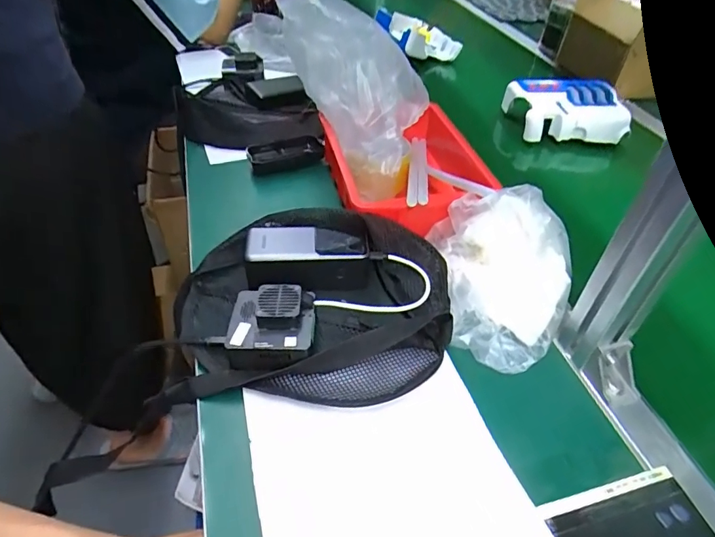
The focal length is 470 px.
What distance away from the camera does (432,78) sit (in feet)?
3.312

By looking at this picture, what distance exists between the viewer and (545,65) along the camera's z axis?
3.673 feet

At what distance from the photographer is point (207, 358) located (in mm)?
444

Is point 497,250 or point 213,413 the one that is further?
point 497,250

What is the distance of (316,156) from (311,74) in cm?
21.8

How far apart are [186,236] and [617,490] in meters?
0.837

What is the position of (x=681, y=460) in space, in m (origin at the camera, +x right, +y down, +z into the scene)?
(0.275, 0.163, 0.402)

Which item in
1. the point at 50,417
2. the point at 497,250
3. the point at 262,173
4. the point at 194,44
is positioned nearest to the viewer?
the point at 497,250

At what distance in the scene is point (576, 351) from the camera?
0.443 meters

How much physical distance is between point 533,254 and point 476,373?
0.139 meters

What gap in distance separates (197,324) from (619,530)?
1.369 feet

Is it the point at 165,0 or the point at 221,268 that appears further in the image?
the point at 165,0

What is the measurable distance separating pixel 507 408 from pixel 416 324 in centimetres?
12.5

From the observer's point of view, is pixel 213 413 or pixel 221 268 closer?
pixel 213 413

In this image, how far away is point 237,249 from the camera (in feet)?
1.737

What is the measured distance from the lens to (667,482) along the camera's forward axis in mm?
377

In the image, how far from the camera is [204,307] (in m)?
0.507

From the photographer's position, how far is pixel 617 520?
0.354m

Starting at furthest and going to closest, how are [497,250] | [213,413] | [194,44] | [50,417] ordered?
1. [50,417]
2. [194,44]
3. [497,250]
4. [213,413]

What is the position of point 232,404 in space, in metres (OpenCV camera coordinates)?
(-0.111, 0.121, 0.420)

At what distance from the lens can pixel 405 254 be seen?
0.526m

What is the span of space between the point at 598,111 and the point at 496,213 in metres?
0.411

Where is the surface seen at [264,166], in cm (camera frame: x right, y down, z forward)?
(-13.5, -14.8, 68.8)
